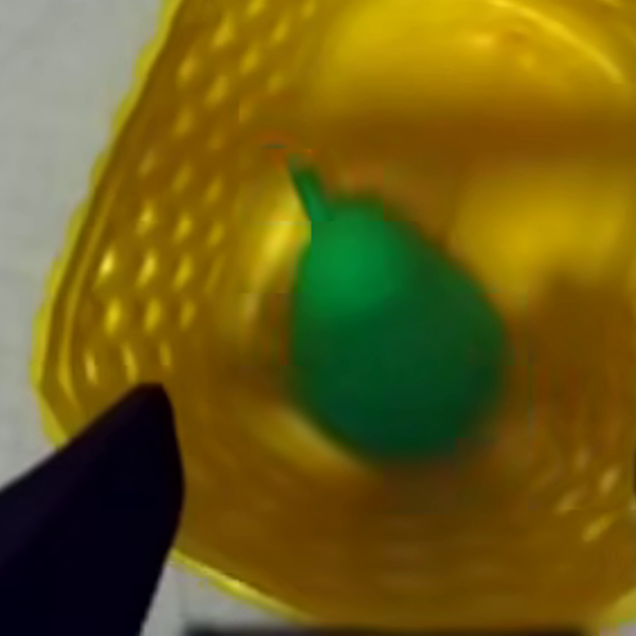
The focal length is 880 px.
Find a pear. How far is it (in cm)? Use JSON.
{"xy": [395, 334], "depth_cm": 27.0}
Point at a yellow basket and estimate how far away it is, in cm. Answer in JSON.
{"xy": [486, 12], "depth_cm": 31.1}
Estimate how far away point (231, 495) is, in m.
0.233
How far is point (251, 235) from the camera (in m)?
0.284
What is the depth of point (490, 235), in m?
0.306
